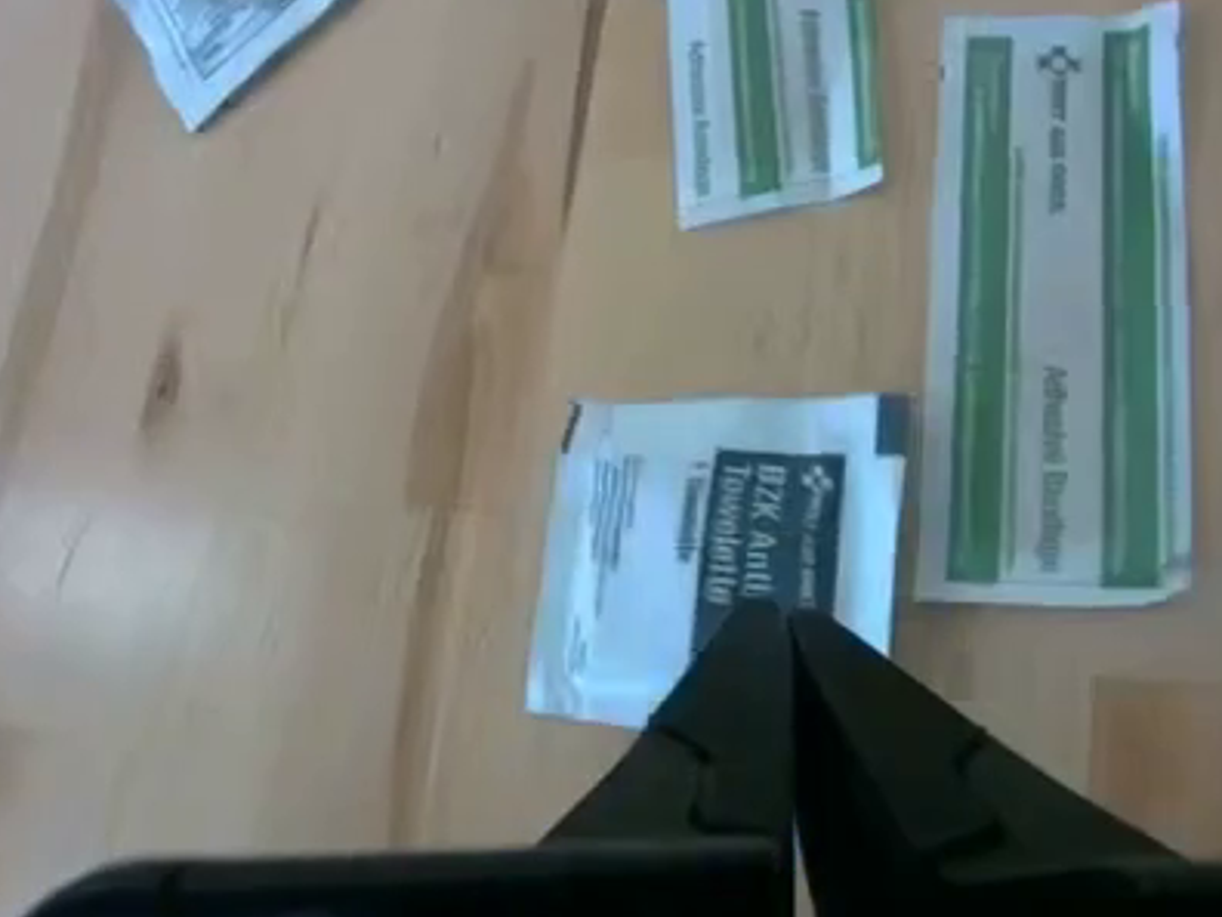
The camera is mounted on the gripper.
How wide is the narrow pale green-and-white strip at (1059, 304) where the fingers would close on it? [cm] roughly 3.5 centimeters
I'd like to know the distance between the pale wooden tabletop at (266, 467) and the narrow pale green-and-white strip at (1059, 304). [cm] roughly 13.7 centimeters
